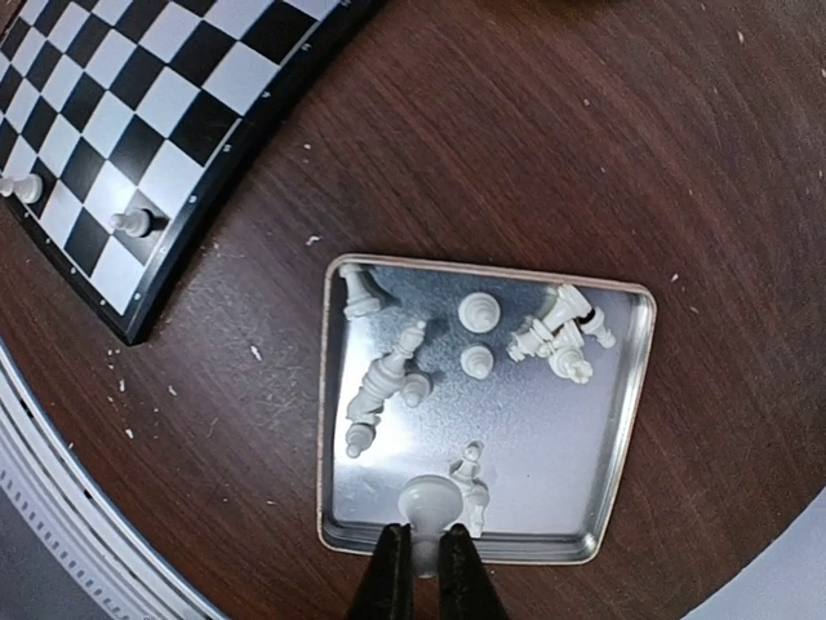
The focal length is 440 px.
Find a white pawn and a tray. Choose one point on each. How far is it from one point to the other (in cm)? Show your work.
White pawn: at (363, 304), depth ≈ 20.4 cm
Tray: at (555, 435), depth ≈ 22.5 cm
Gap across the image ≈ 12.4 cm
Depth gap = 22.5 - 20.4 = 2.1 cm
Straight-line distance = sqrt(gap across the image^2 + depth gap^2) = sqrt(12.4^2 + 2.1^2) = 12.6 cm
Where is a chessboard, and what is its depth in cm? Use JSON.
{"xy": [138, 103], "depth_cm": 19.3}
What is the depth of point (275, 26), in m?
0.187
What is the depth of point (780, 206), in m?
0.206
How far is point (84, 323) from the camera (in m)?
0.227
